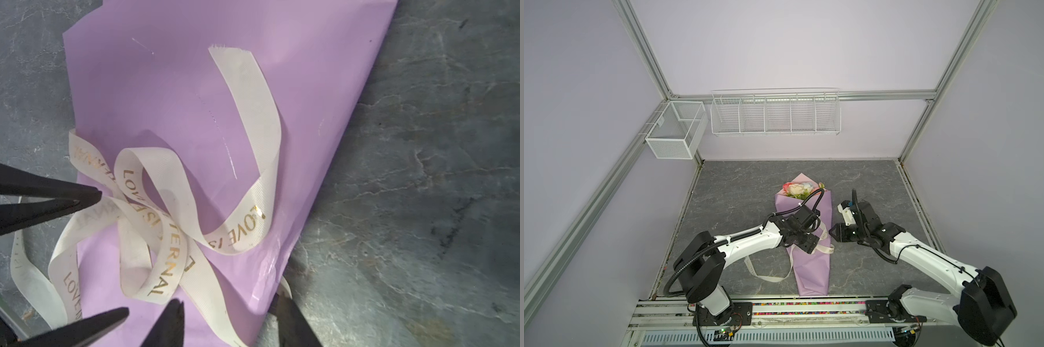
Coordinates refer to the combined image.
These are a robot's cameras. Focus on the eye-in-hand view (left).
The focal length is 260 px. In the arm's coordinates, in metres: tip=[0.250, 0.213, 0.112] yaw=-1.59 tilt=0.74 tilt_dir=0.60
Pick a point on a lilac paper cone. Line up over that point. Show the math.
Lilac paper cone: at (237, 18)
Going straight down, the gripper lands at: (283, 264)
Gap right in the image ≈ -0.024 m
Gap up in the image ≈ 0.149 m
Image right, in the arm's axes = (cos(yaw), sin(yaw)) = (cos(-1.59), sin(-1.59)) = (-0.019, -1.000)
Image up, in the arm's axes = (-sin(yaw), cos(yaw)) = (1.000, -0.019)
Move = gap right × image right + gap up × image up = -0.024 × (-0.019, -1.000) + 0.149 × (1.000, -0.019) = (0.149, 0.021) m
New position = tip + move = (0.250, 0.213) + (0.149, 0.021) = (0.399, 0.234) m
Length of the move = √(0.149² + 0.021²) = 0.150 m
Lined up before the move (within 0.02 m)? 0.150 ≥ 0.02, so no
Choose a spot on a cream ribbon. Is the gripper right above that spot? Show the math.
Cream ribbon: at (171, 262)
Going straight down, the gripper lands at: (283, 264)
Gap right in the image ≈ -0.073 m
Gap up in the image ≈ -0.002 m
Image right, in the arm's axes = (cos(yaw), sin(yaw)) = (cos(-1.59), sin(-1.59)) = (-0.019, -1.000)
Image up, in the arm's axes = (-sin(yaw), cos(yaw)) = (1.000, -0.019)
Move = gap right × image right + gap up × image up = -0.073 × (-0.019, -1.000) + (-0.002) × (1.000, -0.019) = (-0.001, 0.073) m
New position = tip + move = (0.250, 0.213) + (-0.001, 0.073) = (0.249, 0.286) m
Length of the move = √((-0.001)² + 0.073²) = 0.073 m
Lined up (within 0.02 m)? 0.073 ≥ 0.02, so no
